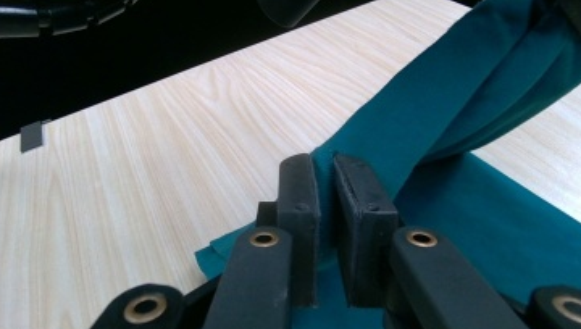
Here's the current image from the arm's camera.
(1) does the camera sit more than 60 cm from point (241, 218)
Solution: no
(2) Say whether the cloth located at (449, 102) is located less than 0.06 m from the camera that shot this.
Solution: no
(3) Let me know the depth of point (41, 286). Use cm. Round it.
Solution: Depth: 25 cm.
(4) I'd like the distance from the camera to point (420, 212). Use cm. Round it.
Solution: Looks like 25 cm.
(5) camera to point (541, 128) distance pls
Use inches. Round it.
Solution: About 12 in.
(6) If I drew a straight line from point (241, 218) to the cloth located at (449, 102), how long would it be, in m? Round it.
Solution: Approximately 0.18 m.
